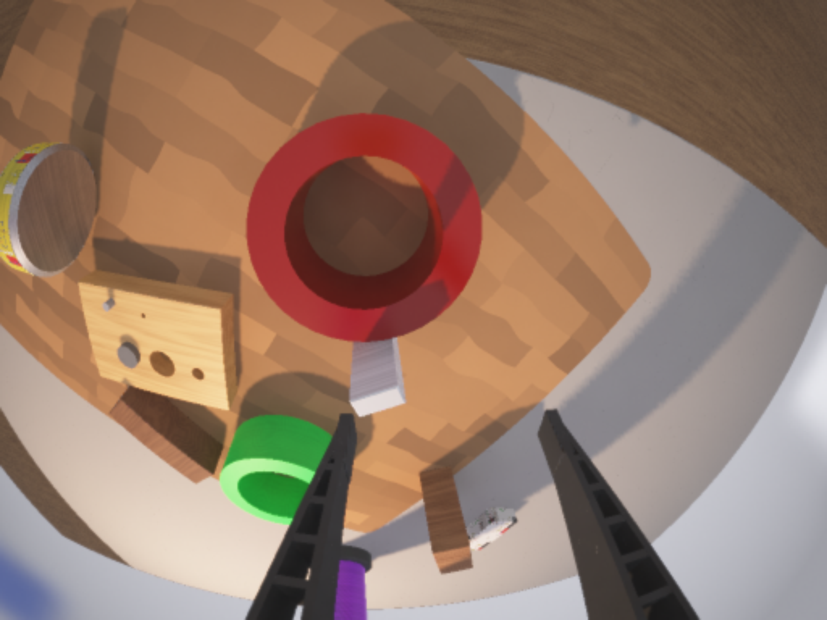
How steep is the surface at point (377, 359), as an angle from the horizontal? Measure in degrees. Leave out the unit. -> 90
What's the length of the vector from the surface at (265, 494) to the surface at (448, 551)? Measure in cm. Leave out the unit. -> 17
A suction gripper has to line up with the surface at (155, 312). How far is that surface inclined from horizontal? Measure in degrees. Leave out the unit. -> 0
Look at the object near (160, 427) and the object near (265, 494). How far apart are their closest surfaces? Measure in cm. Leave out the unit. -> 1
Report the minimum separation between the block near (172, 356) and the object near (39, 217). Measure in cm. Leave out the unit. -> 2
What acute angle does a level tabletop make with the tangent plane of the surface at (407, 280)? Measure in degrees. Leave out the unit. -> 90
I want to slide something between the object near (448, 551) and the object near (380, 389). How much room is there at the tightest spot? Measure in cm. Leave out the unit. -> 17
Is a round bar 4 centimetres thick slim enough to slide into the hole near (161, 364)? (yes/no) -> No
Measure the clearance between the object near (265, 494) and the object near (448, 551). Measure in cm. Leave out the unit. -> 7
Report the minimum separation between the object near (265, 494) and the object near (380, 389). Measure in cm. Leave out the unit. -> 10
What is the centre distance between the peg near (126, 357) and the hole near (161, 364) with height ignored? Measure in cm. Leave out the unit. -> 3
